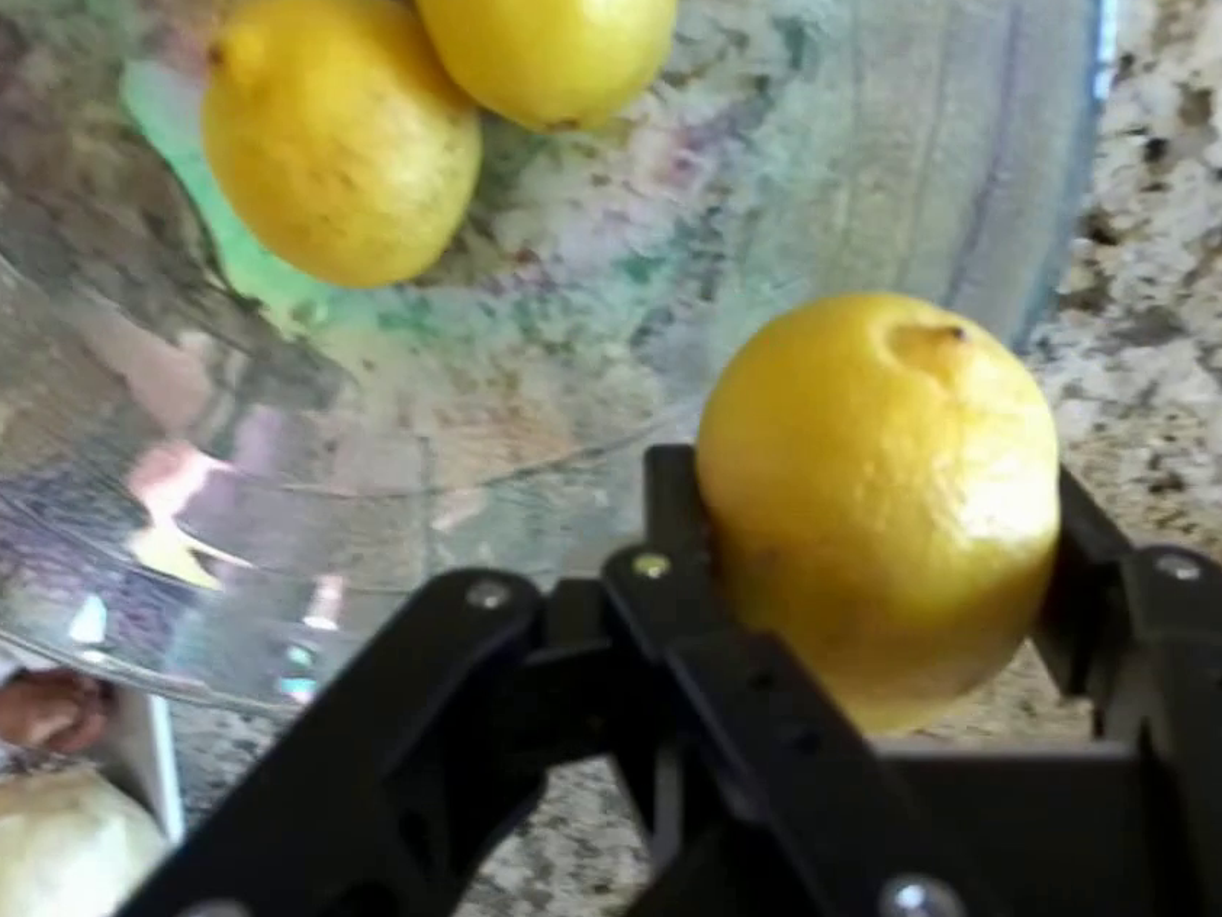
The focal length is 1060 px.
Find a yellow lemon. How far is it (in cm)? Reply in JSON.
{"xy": [878, 469], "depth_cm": 12.9}
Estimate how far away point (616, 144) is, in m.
0.288
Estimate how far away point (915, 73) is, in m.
0.221
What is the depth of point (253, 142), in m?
0.225
